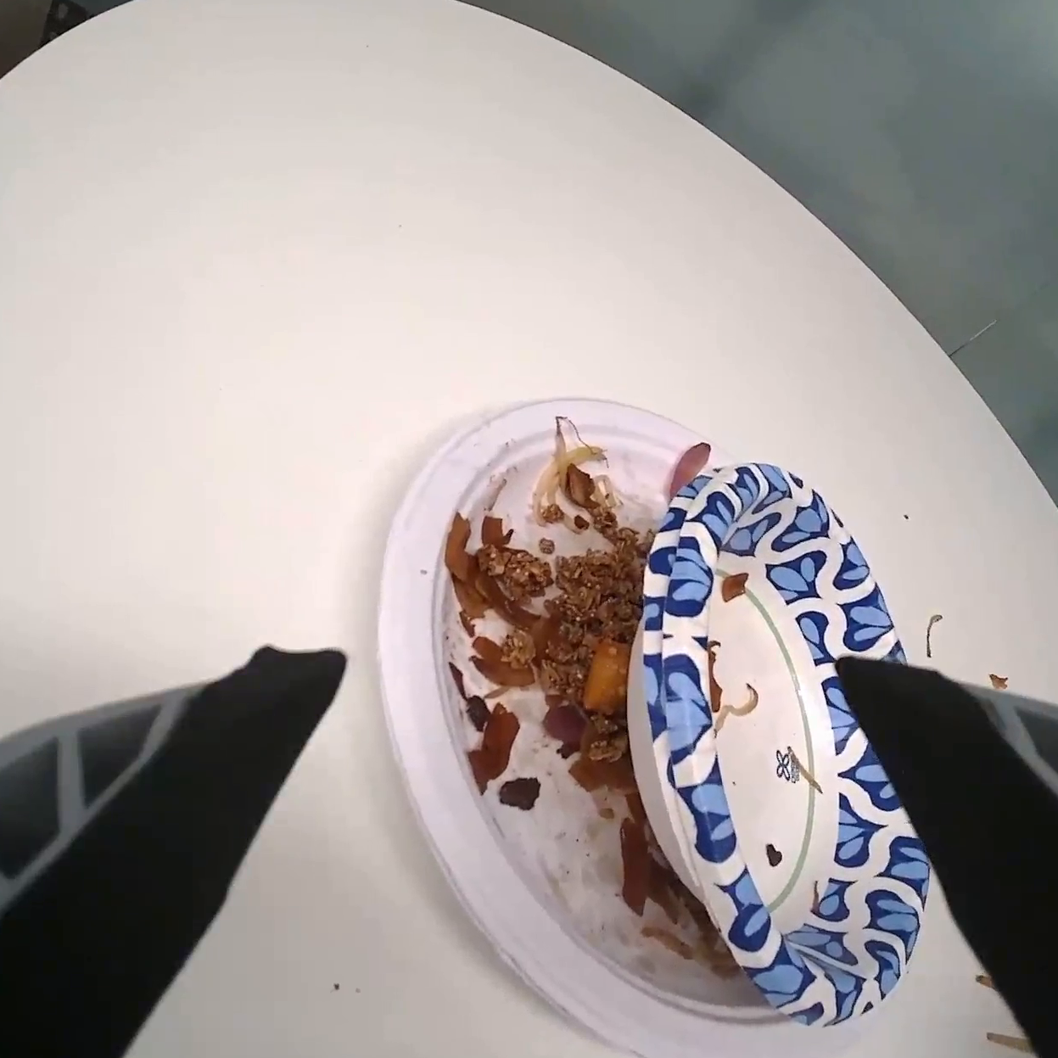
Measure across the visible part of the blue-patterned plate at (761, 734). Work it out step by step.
Physical size ≈ 16.4 cm
Edge pixels: (738, 465), (804, 1023)
Apparent size = √((804 - 738)² + (1023 - 465)²) = 562 px
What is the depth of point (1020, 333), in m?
1.039
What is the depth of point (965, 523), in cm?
61.5
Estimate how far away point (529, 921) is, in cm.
21.2
